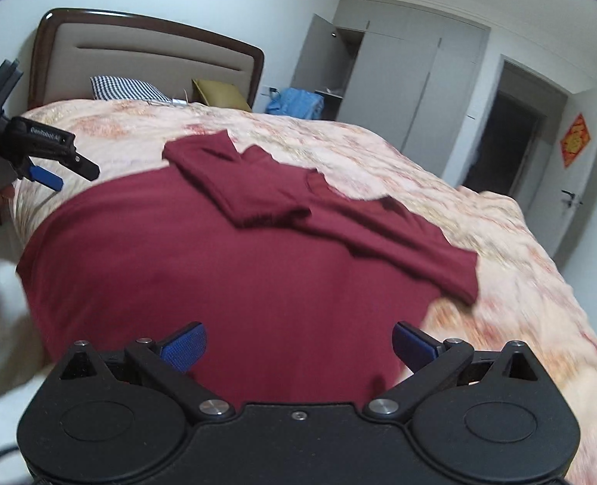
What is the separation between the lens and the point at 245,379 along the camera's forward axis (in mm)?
144

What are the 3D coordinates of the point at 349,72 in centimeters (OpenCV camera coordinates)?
(69.0, -233.8, 343.3)

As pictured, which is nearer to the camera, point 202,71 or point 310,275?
point 310,275

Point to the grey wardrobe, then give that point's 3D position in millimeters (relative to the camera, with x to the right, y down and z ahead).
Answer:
(404, 81), at (1092, -1681, 2525)

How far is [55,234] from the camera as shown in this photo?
8.49 inches

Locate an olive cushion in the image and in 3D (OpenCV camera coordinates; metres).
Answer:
[221, 93], at (-0.529, -1.030, 1.753)

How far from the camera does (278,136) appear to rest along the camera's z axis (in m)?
0.945

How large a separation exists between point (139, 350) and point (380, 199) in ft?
1.641

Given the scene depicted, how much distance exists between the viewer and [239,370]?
0.148 m

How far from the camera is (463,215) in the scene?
0.714 meters

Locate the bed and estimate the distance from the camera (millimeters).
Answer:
(508, 282), 383 millimeters

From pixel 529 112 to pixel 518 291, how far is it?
4302mm

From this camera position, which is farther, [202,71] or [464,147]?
[464,147]

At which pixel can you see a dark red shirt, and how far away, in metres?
(227,266), 0.224 metres

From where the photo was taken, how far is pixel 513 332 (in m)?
0.257

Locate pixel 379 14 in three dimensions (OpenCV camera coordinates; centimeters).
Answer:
(90.2, -258.5, 241.5)

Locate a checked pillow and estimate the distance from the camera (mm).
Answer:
(126, 88), 1087 mm

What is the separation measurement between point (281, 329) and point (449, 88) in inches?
120.69

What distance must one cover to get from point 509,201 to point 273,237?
1.354m

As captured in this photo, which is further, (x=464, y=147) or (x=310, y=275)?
(x=464, y=147)

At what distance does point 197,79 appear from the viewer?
5.555ft

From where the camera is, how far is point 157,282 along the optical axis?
190mm

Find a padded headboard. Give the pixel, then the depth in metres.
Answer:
(149, 62), 1.361 metres
